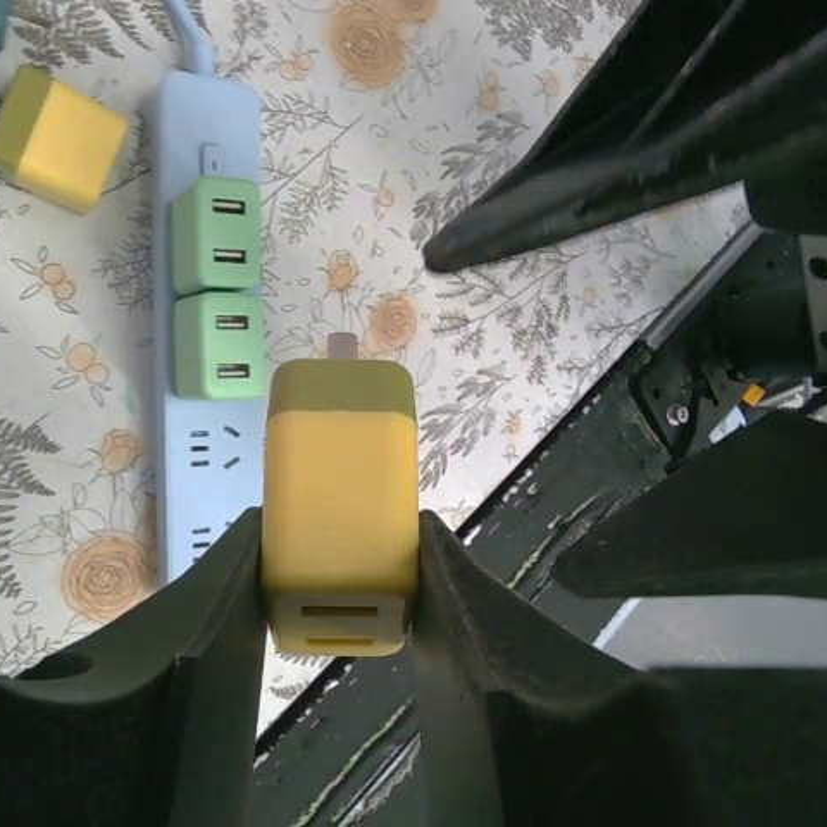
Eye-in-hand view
Counting sideways only, which of the light blue power strip or the yellow plug sits farther from the right side of the frame?
The light blue power strip.
Measuring x from the photo's centre, increasing to the left, is the light blue power strip's horizontal error positive or negative?
Positive.
If an editor dragged the two together until they overlapped, respecting occlusion by depth, which of the yellow plug or the light blue power strip would stay fully visible?
The yellow plug.
If a ripple spread out evenly in all directions from the camera, which object would it pass second, the yellow plug or the light blue power strip?
The light blue power strip.
